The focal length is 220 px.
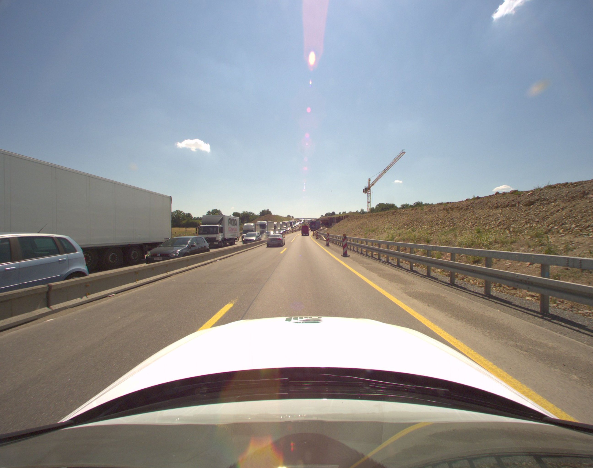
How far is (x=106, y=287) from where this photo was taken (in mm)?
5578

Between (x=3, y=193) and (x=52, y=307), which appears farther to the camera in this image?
(x=3, y=193)

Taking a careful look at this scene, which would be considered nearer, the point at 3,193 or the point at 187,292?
the point at 187,292

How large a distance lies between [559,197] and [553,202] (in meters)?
0.37

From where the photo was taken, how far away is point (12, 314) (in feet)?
12.3

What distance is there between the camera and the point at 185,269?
30.6 feet

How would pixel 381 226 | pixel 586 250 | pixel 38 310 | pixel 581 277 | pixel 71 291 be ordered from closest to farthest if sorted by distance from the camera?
pixel 38 310
pixel 71 291
pixel 581 277
pixel 586 250
pixel 381 226

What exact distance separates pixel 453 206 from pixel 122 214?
2493 cm

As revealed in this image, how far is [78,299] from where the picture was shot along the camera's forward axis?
4.89 metres

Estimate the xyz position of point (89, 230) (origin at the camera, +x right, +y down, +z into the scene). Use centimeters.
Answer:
(-851, -10, 896)

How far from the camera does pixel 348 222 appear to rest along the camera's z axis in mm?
56503

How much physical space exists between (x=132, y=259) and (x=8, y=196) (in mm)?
5485

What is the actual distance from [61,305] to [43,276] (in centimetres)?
96

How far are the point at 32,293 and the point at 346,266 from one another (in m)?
9.53

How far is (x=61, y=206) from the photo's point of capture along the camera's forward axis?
7.92 metres

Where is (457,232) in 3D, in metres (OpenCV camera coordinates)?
(11.29, -0.03, 15.92)

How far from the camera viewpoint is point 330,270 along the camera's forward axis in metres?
9.31

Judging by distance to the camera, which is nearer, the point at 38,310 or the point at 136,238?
the point at 38,310

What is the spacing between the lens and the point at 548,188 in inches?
537

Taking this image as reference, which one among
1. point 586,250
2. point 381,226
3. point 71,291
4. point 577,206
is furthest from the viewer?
point 381,226

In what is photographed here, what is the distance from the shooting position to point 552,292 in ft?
13.0

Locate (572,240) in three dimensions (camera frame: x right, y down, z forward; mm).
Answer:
(10957, 311, 8931)

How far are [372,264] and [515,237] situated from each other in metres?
7.47
